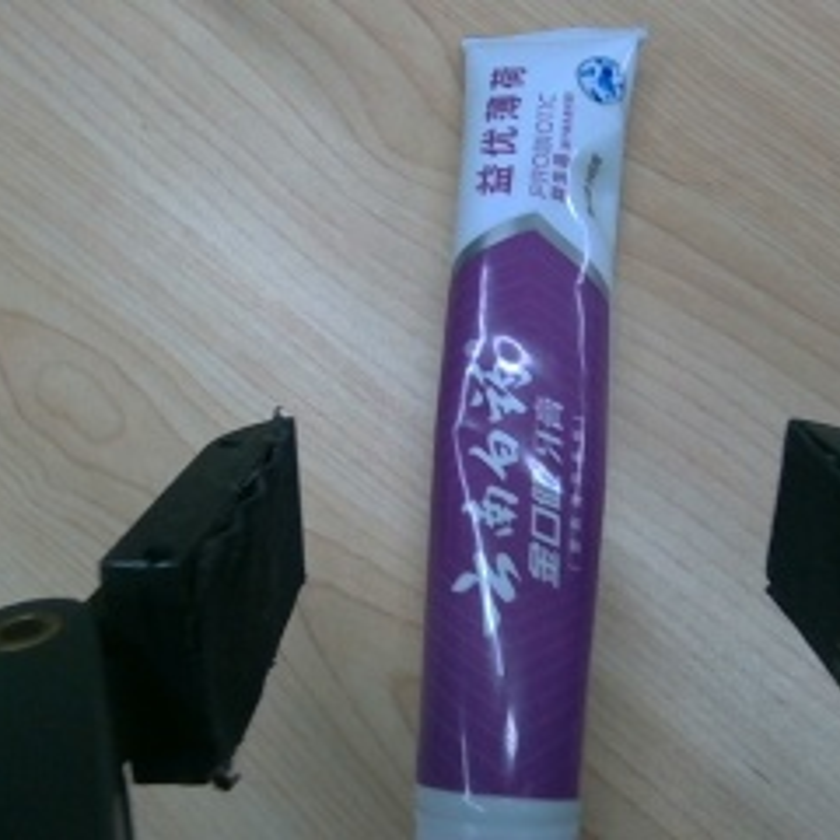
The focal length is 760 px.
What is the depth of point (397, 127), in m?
0.191
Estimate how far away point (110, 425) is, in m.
0.169
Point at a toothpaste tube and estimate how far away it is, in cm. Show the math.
Pixel: (519, 460)
Edge pixels: (435, 427), (606, 439)
Size in pixels = sqrt((606 - 435)**2 + (439 - 427)**2) = 171 px
True size ~ 3.4 cm
Depth = focal length * true size / size in pixels = 760 * 3.4 / 171 = 15.1 cm
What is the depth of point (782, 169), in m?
0.188
